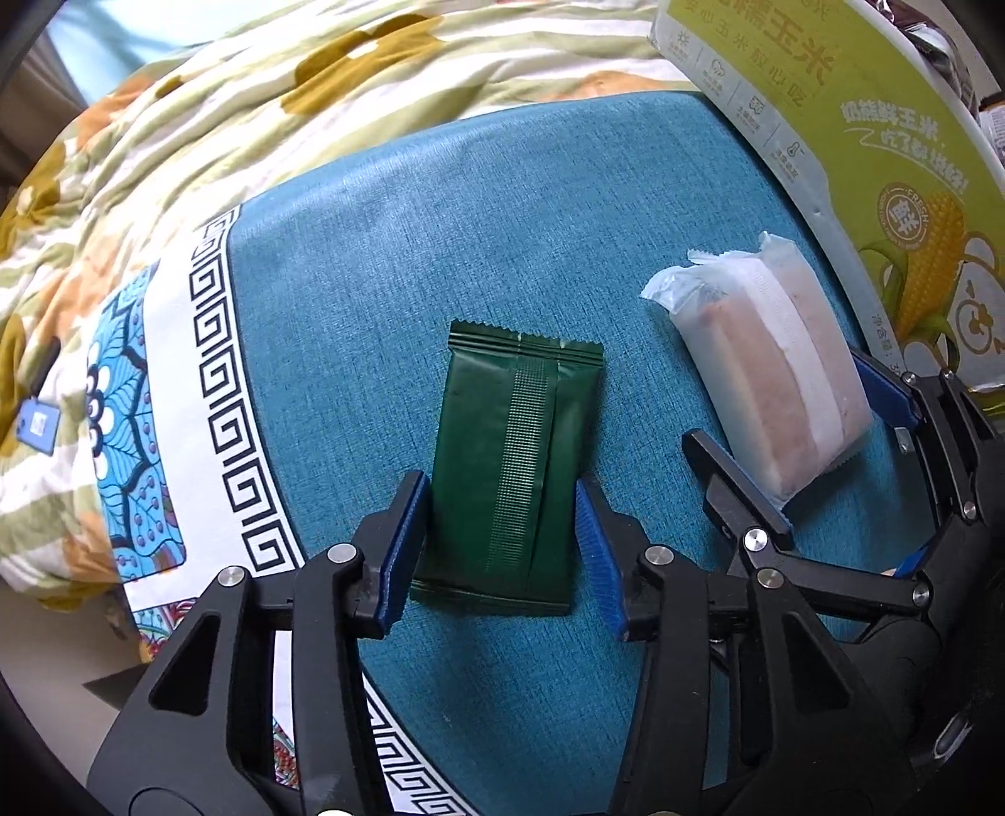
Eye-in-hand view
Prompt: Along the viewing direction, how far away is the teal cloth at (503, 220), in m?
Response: 0.137 m

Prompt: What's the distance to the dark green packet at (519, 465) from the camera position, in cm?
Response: 11.2 cm

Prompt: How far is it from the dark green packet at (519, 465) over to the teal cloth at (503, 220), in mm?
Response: 89 mm

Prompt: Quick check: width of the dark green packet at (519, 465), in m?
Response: 0.043 m

